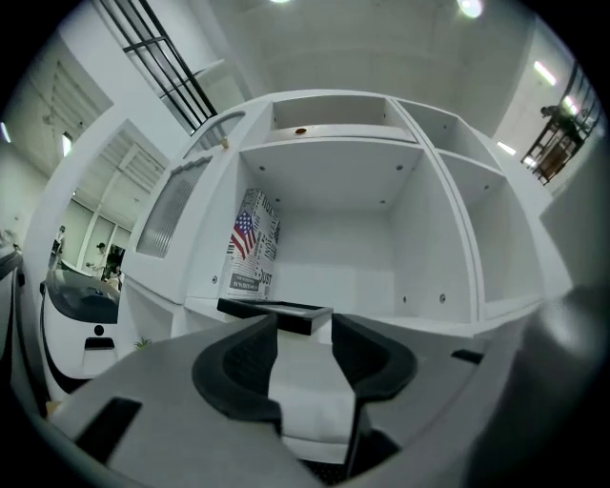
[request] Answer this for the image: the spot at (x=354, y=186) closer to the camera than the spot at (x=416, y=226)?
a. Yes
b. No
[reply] b
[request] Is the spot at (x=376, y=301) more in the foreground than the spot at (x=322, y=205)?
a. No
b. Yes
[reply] b
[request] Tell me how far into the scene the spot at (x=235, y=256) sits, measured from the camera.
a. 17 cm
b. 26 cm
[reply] b
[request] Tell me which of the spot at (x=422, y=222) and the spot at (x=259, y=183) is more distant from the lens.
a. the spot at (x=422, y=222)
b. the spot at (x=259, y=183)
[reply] b
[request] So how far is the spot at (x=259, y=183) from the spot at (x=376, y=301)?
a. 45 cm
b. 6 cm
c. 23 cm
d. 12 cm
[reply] a
